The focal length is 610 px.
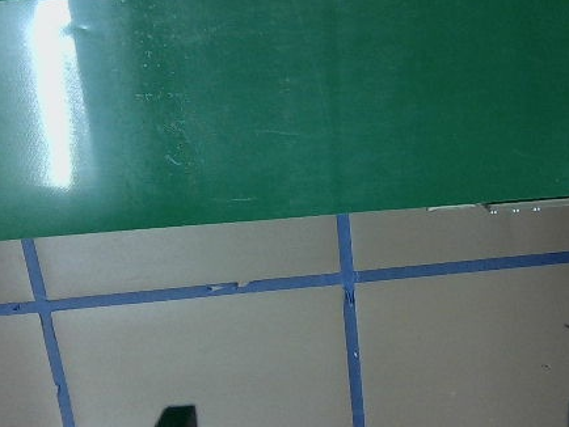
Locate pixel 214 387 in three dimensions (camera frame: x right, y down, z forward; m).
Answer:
(-0.058, 0.145, 0.521)

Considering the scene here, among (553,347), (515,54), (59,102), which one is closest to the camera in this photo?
(515,54)

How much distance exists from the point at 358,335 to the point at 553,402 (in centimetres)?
17.9

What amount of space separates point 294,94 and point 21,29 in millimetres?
168

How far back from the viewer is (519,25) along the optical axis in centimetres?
35.8

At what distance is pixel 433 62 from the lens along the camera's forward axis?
368mm

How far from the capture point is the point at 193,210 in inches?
15.89

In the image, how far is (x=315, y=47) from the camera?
0.370 meters

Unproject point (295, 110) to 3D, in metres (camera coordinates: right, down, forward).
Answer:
(0.007, -0.064, 0.381)

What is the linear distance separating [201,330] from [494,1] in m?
0.332

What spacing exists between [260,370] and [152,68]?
0.264 meters

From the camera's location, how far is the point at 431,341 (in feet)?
1.632

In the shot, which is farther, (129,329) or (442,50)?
(129,329)

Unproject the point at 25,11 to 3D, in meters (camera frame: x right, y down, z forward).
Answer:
(-0.154, -0.121, 0.375)

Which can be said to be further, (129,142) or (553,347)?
(553,347)

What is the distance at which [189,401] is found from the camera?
526mm

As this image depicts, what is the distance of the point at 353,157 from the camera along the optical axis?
1.266 feet

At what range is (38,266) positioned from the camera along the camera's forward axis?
1.638 feet

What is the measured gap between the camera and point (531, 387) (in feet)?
1.654

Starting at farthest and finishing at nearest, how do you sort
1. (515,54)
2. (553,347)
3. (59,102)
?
1. (553,347)
2. (59,102)
3. (515,54)

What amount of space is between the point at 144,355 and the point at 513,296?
305 mm

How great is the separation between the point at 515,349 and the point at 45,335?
0.386 meters
